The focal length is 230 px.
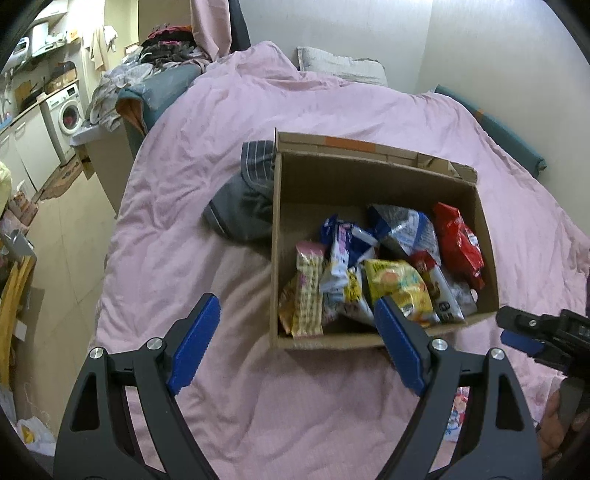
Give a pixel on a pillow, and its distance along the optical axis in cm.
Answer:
[339, 68], 112.8 cm

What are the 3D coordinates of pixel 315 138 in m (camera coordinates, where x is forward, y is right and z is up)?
(0.374, 0.034, 0.174)

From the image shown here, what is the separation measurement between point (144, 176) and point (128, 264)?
0.501ft

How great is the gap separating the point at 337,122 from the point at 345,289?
23.06 inches

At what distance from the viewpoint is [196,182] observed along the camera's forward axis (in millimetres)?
384

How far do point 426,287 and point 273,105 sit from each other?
27.46 inches

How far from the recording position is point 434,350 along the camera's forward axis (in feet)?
0.210

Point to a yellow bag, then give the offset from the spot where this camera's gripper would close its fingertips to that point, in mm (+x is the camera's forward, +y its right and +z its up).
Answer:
(398,284), offset (75, 102, -12)

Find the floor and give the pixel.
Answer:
[63,229]

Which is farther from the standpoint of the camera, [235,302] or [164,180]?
[164,180]

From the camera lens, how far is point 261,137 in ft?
1.591

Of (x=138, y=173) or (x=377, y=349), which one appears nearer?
(x=377, y=349)

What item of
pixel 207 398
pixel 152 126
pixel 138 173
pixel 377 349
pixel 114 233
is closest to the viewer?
pixel 207 398

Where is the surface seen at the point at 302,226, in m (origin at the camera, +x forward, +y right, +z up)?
(0.297, 0.009, 0.013)

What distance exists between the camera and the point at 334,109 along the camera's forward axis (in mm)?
709

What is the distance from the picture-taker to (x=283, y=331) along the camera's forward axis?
0.209m

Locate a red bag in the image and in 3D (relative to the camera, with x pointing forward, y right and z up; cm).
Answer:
(457, 240), at (21.1, 18.4, -0.4)

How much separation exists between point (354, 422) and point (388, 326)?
0.582ft

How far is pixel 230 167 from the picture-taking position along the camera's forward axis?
429 mm

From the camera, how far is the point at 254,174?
382mm

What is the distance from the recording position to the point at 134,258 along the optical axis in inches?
10.57

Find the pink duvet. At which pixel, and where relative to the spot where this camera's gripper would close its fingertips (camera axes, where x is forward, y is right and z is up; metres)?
(332,100), offset (0.625, 0.139, 0.562)

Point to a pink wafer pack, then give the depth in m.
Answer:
(308, 292), 0.207 m
